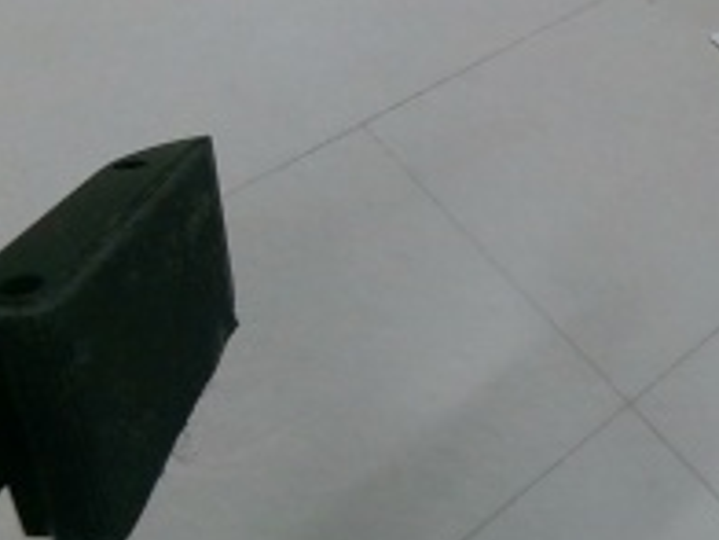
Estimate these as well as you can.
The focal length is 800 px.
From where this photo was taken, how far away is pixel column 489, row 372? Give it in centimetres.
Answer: 15.9 cm.
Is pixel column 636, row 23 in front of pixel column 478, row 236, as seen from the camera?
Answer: No.
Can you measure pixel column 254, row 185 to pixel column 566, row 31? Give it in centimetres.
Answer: 9.5 cm.
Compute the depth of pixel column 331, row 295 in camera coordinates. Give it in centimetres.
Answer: 17.0 cm.
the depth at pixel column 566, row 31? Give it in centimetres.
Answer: 21.2 cm.
